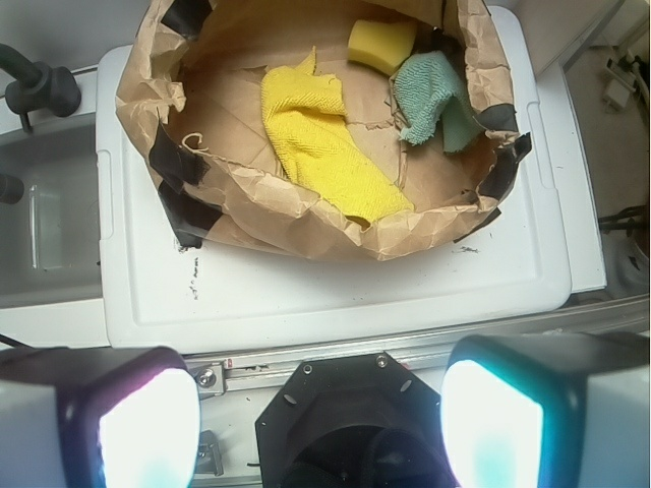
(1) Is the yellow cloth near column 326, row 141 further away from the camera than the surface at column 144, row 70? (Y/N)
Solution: Y.
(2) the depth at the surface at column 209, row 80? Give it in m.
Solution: Around 0.308 meters.
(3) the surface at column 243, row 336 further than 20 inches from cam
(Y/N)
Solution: N.
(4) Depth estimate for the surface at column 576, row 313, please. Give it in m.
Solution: Around 0.275 meters.
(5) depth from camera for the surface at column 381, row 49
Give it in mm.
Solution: Around 273 millimeters.
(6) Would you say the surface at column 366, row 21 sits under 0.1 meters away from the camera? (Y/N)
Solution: N.
